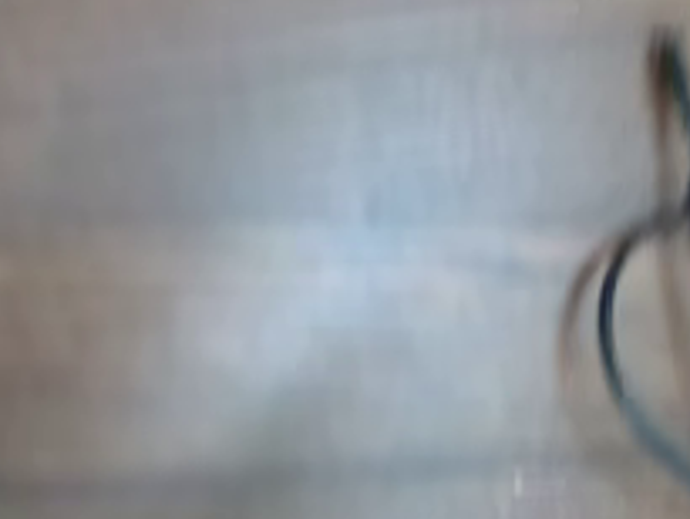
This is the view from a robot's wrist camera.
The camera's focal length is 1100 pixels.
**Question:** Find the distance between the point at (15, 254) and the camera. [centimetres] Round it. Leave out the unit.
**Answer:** 36

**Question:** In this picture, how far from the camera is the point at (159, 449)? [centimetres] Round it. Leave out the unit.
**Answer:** 36

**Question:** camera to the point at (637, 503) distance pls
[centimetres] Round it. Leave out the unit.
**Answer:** 38

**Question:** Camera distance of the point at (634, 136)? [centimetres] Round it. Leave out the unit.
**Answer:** 39

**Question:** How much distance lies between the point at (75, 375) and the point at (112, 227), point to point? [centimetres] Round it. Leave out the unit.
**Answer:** 5

